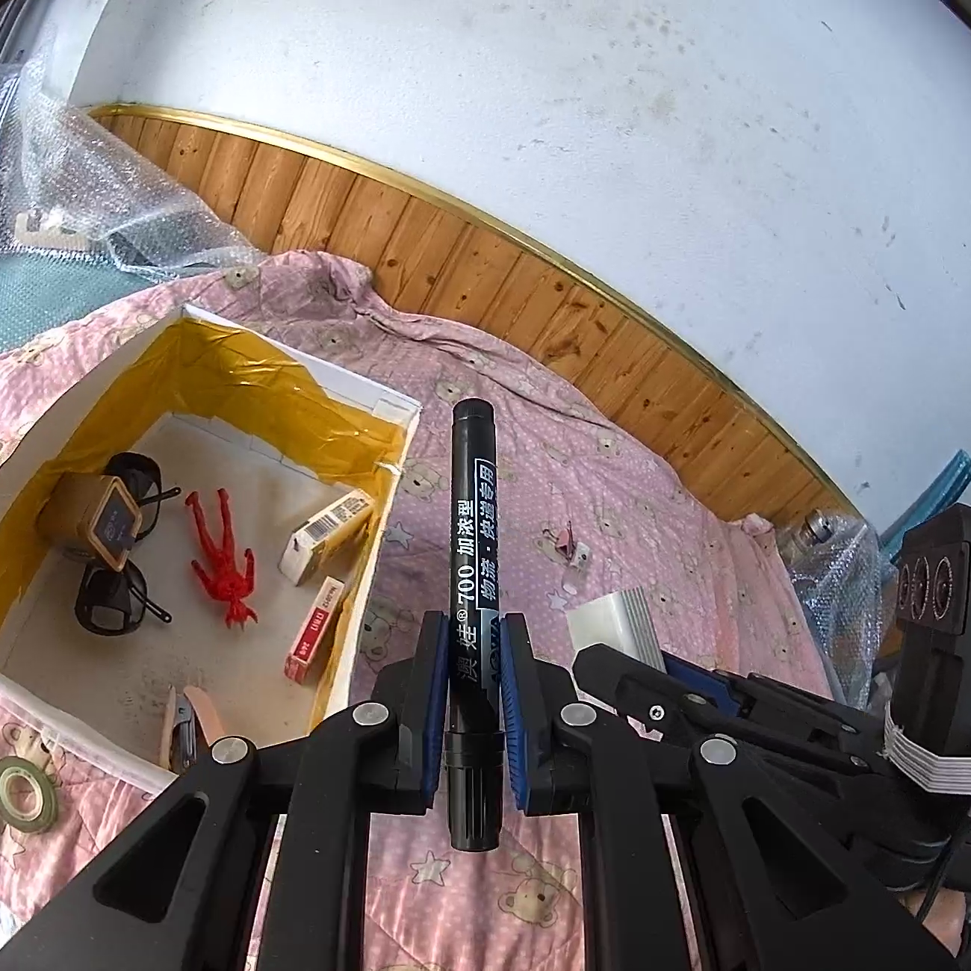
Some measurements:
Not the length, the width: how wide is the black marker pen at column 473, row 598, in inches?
0.5 inches
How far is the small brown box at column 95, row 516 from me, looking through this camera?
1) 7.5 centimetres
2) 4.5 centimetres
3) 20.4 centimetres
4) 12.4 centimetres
3
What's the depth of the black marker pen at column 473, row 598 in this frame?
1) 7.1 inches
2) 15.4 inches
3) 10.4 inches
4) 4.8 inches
4
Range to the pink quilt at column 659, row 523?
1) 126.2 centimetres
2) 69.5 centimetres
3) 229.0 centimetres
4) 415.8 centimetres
2
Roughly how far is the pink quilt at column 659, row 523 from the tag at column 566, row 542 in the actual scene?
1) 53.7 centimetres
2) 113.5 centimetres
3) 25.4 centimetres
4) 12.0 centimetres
3
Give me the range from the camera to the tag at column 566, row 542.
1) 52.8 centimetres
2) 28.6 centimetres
1
